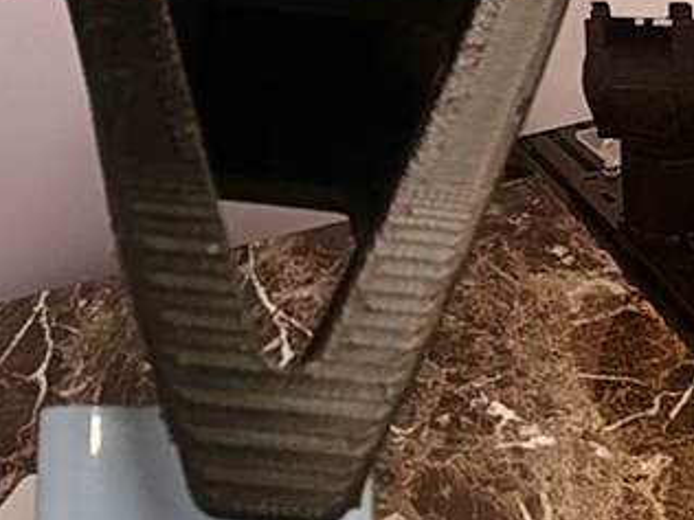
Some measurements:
Point <115, 185> is at a depth of 7.2 cm.
Comparing point <651, 301> with point <200, 442>, the object at greater depth is point <651, 301>.
The distance of point <501, 18> from point <651, 301> is about 38.2 cm.
In terms of distance to the camera, between point <422, 477> and point <330, 255> the larger belongs to point <330, 255>.
The z-distance from the camera to point <501, 18> is 7.8 cm.
From where the picture was taken, point <455, 483> is about 33.2 cm away.
Point <422, 477> lies at a distance from point <115, 185> of about 29.4 cm.
